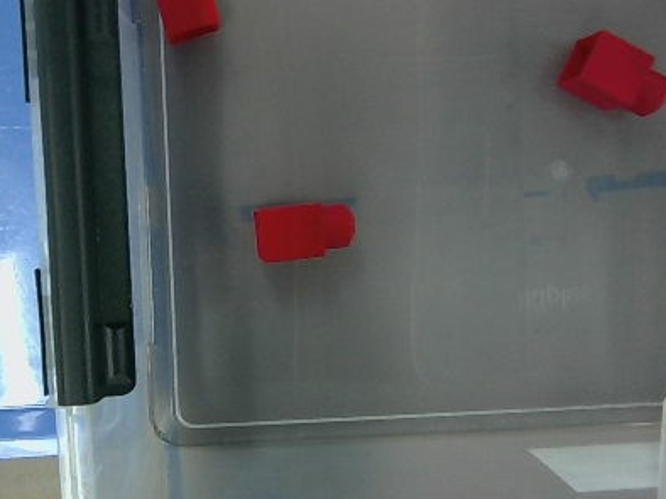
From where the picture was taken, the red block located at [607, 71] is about 46.0 centimetres away.
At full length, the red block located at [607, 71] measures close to 6.4 centimetres.
